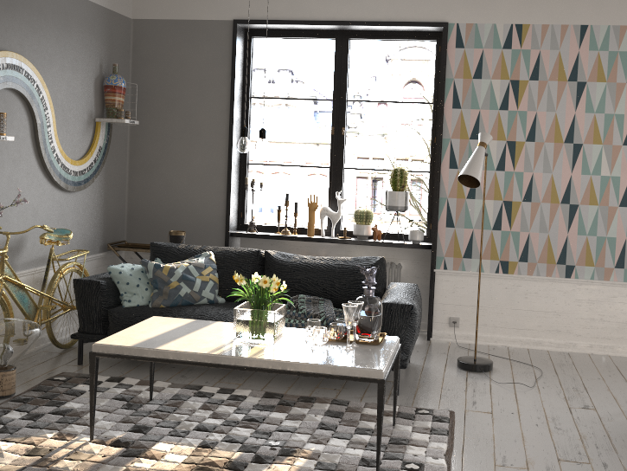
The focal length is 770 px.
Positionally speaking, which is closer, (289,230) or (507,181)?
(507,181)

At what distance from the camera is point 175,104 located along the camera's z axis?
6.72 meters

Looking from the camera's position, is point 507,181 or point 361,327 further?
point 507,181

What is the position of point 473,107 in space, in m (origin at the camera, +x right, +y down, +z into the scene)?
(1.31, -1.04, 6.18)

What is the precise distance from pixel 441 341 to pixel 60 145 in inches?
133

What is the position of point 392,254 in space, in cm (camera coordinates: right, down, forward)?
(69, 17, 671)

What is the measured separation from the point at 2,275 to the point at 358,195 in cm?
3322

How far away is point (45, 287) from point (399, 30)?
349cm

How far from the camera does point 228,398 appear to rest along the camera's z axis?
4604mm

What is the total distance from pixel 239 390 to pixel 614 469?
2178mm

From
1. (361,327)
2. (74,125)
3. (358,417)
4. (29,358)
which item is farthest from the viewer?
(74,125)

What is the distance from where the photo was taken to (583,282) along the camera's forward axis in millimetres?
6098

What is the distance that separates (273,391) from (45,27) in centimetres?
302

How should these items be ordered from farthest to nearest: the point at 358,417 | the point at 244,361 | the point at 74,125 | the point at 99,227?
1. the point at 99,227
2. the point at 74,125
3. the point at 358,417
4. the point at 244,361

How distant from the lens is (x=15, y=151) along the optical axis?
206 inches

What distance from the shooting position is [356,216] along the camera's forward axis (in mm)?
6534

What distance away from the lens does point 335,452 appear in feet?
12.5

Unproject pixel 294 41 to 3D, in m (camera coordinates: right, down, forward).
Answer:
(-0.94, -9.65, 37.71)

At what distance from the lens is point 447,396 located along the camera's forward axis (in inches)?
191

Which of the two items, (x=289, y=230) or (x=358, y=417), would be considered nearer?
(x=358, y=417)

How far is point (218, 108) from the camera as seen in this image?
6.64m

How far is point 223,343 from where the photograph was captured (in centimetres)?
391

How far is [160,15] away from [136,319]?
9.63 feet
